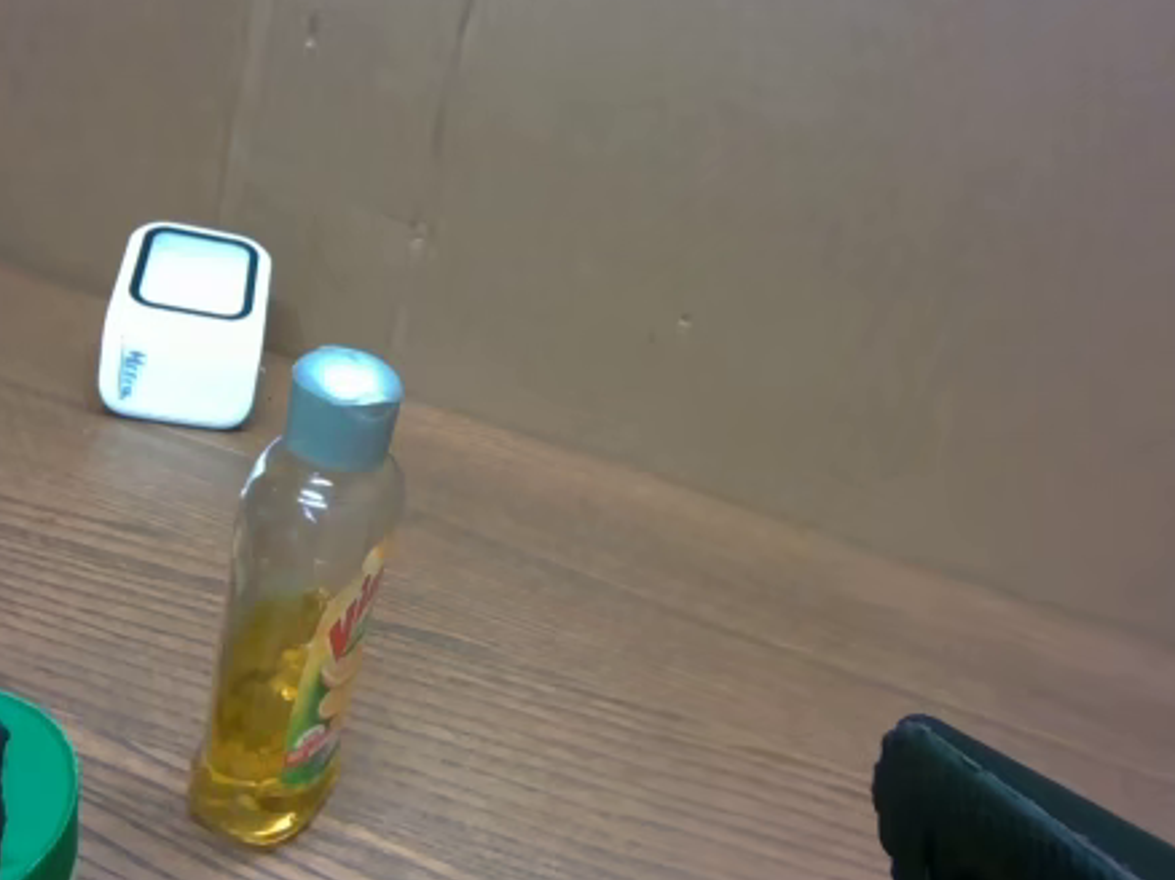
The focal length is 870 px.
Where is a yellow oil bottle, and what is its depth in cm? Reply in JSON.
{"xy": [304, 615], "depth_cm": 24.6}
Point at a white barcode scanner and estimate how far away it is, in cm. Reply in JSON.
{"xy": [183, 325], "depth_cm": 50.6}
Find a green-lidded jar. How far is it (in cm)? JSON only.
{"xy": [41, 808], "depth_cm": 18.8}
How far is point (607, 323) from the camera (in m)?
0.604
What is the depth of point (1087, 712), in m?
0.494
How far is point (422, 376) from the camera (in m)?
0.650
